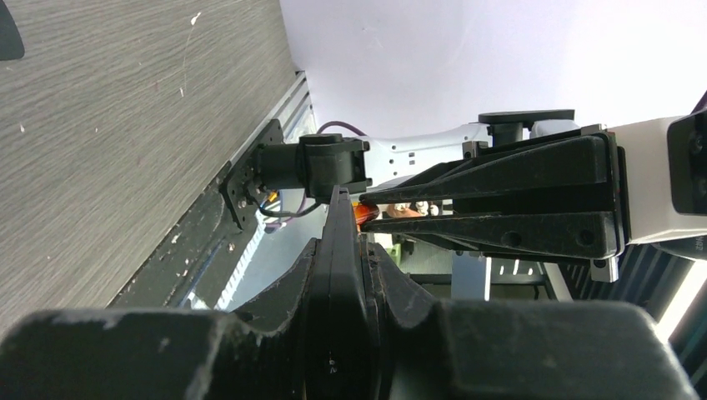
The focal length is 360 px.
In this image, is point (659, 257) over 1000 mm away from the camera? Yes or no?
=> Yes.
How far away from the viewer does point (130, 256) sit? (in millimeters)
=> 282 mm.
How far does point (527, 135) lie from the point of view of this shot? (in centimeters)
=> 53 cm.
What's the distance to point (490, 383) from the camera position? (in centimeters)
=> 3 cm.
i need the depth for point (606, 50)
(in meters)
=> 0.63 m.
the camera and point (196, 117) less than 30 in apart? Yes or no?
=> Yes.
